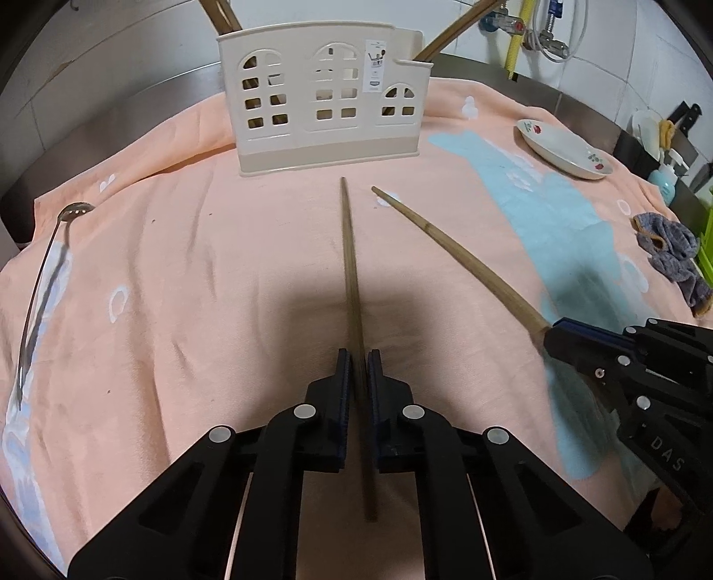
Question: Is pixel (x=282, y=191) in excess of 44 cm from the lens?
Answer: no

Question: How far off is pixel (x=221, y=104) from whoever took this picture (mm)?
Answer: approx. 233 mm

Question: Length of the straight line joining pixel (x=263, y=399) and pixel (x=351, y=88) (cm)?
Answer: approx. 23.9 cm

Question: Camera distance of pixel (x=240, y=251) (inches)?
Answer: approx. 6.6 in

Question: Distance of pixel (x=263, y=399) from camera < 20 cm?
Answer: yes

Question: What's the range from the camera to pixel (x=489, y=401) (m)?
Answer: approx. 0.115 m

